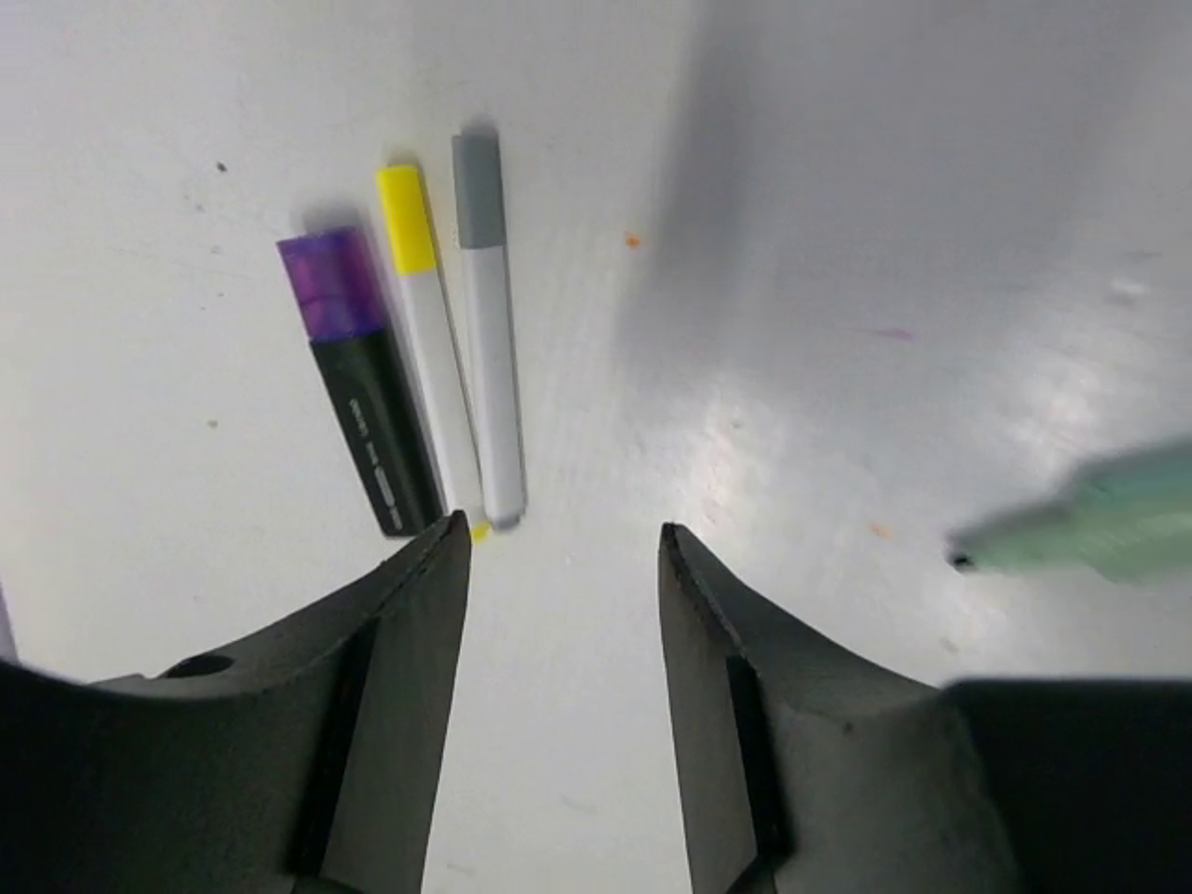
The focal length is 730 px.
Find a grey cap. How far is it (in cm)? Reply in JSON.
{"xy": [474, 149], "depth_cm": 20.3}
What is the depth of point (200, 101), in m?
0.229
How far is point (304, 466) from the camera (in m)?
0.274
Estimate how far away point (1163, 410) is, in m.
0.177
